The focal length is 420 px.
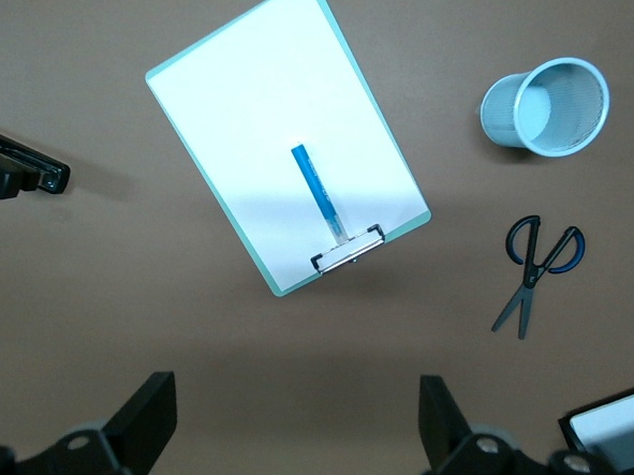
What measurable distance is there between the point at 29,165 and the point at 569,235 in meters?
0.65

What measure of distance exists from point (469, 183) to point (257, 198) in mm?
256

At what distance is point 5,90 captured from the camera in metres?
0.49

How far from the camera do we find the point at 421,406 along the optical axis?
147 millimetres

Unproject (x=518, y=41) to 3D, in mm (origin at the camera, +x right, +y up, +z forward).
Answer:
(226, 221, 454)

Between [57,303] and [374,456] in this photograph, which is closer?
[57,303]

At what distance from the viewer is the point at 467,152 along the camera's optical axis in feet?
1.59

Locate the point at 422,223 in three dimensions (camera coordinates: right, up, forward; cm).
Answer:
(12.9, 1.7, 50.6)

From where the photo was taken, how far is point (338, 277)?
0.53 meters

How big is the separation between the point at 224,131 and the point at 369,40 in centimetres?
19.5

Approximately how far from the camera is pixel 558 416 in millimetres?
563

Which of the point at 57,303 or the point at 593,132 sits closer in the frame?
the point at 593,132

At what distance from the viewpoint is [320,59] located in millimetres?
466

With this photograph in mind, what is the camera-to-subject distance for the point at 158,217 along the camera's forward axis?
518 mm

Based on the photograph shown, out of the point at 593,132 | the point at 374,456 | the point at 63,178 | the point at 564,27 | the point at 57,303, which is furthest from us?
the point at 374,456

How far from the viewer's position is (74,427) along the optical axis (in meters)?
0.59

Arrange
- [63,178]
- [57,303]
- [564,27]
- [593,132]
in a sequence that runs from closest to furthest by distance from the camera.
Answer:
1. [593,132]
2. [564,27]
3. [63,178]
4. [57,303]

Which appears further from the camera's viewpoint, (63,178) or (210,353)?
(210,353)

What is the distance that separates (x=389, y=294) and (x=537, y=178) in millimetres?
228

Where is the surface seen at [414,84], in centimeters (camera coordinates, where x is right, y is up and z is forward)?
(11.2, 17.6, 47.0)

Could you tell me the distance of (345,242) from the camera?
51.2 cm

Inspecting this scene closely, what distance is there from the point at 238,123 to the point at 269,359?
1.006 ft

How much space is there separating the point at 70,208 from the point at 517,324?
58.8 centimetres
